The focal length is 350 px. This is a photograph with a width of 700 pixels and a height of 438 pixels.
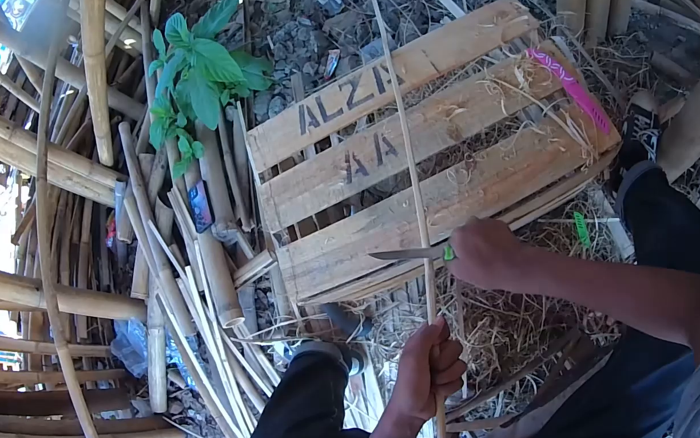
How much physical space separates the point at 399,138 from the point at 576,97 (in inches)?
11.92

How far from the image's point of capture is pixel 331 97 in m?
0.61

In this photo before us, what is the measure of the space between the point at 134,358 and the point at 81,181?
2.531ft

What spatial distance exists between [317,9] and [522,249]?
1295 mm

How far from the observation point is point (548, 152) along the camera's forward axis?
46.0cm

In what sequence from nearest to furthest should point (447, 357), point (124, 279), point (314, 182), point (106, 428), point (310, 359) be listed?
point (447, 357) → point (314, 182) → point (310, 359) → point (106, 428) → point (124, 279)

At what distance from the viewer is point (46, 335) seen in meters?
0.97

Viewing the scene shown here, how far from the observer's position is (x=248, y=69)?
1.05 meters

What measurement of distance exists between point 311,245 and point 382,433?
32.6 cm

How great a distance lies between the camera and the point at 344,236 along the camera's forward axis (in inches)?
21.80

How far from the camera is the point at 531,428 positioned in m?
0.48

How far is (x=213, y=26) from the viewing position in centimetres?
92.8

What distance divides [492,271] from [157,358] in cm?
122.8

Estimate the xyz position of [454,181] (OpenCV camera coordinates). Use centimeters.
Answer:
(15.6, -5.3, 50.4)

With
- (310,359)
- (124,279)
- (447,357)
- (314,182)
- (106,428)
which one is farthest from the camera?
(124,279)

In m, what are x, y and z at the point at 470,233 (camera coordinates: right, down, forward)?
(0.143, 0.019, 0.403)

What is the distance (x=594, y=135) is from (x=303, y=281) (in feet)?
1.72

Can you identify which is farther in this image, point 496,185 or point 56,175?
point 56,175

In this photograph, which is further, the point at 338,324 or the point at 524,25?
the point at 338,324

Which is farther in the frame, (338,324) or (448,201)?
(338,324)

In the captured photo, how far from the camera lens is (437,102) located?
1.752 ft

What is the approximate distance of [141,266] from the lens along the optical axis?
110.4 cm

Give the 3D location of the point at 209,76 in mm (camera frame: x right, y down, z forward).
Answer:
(-425, -423, 940)
